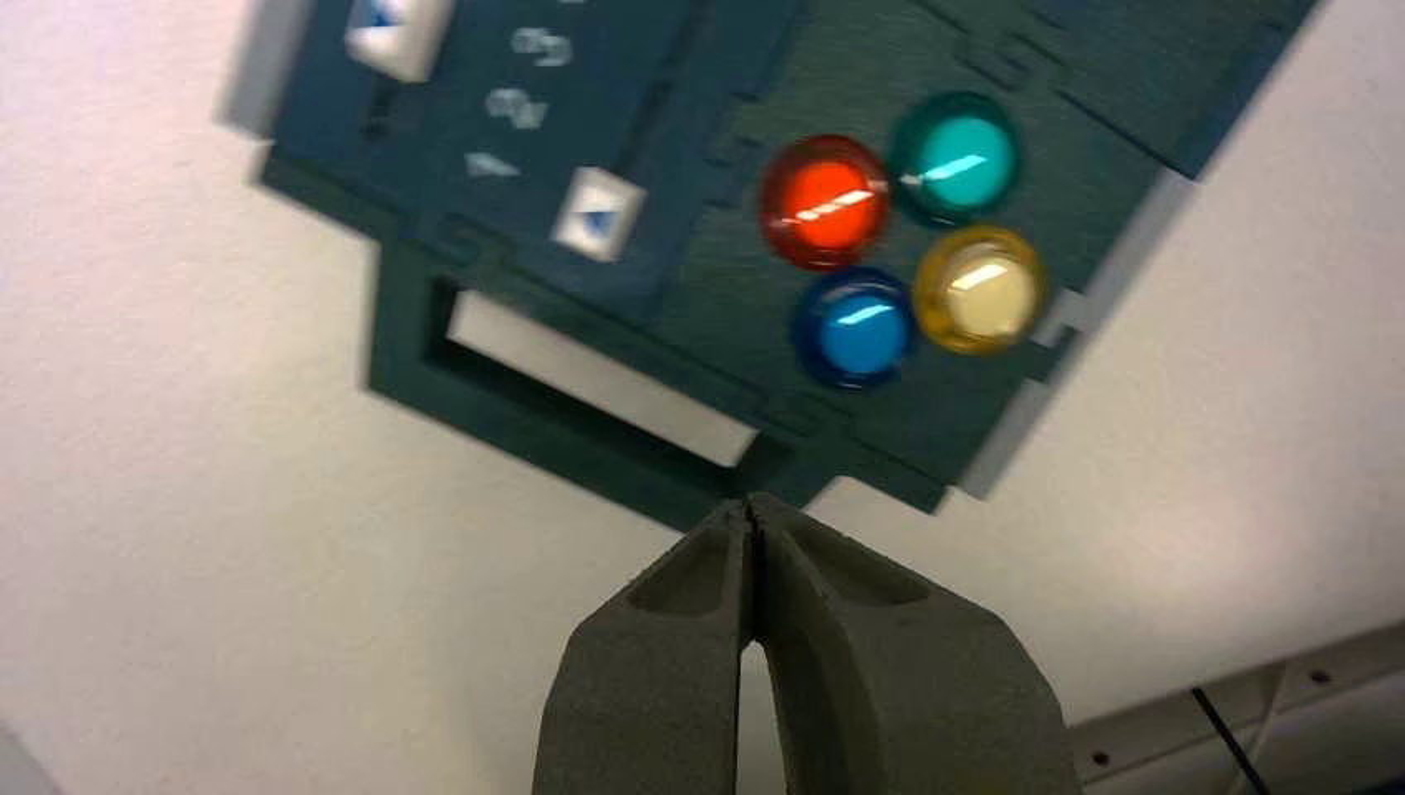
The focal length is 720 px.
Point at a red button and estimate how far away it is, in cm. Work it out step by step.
Position in the image: (827, 183)
Edges: (824, 136), (824, 269)
Span in pixels = 269 - 136 = 133 px
True span ~ 3.2 cm
Distance = focal length * true span / span in pixels = 720 * 3.2 / 133 = 17.3 cm
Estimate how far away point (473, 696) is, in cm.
32.3
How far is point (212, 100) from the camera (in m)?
0.244
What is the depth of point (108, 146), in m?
0.247
